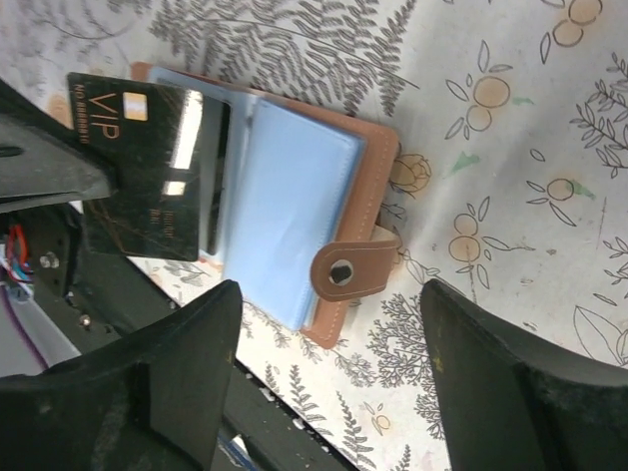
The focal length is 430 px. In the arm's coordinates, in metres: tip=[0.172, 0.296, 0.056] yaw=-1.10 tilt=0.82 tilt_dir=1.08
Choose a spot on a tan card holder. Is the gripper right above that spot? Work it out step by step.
Tan card holder: pixel (353, 261)
Spot straight below the gripper: (339, 284)
Gap right in the picture ≈ 0.002 m
Gap up in the picture ≈ 0.007 m
Picture right, in the arm's axes = (cos(yaw), sin(yaw)) = (cos(-1.10), sin(-1.10)) = (0.454, -0.891)
Picture up, in the arm's axes = (-sin(yaw), cos(yaw)) = (0.891, 0.454)
Move = gap right × picture right + gap up × picture up = 0.002 × (0.454, -0.891) + 0.007 × (0.891, 0.454) = (0.007, 0.001) m
Goal = tip + move = (0.172, 0.296) + (0.007, 0.001) = (0.179, 0.297) m
Length of the move = √(0.007² + 0.001²) = 0.007 m
Lined up (within 0.02 m)? 0.007 < 0.02, so yes
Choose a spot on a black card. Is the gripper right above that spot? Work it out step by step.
Black card: pixel (142, 121)
Spot straight below the gripper: (339, 284)
Gap right in the picture ≈ -0.093 m
Gap up in the picture ≈ 0.058 m
Picture right, in the arm's axes = (cos(yaw), sin(yaw)) = (cos(-1.10), sin(-1.10)) = (0.454, -0.891)
Picture up, in the arm's axes = (-sin(yaw), cos(yaw)) = (0.891, 0.454)
Move = gap right × picture right + gap up × picture up = -0.093 × (0.454, -0.891) + 0.058 × (0.891, 0.454) = (0.009, 0.109) m
Goal = tip + move = (0.172, 0.296) + (0.009, 0.109) = (0.181, 0.405) m
Length of the move = √(0.009² + 0.109²) = 0.109 m
Lined up (within 0.02 m)? 0.109 ≥ 0.02, so no
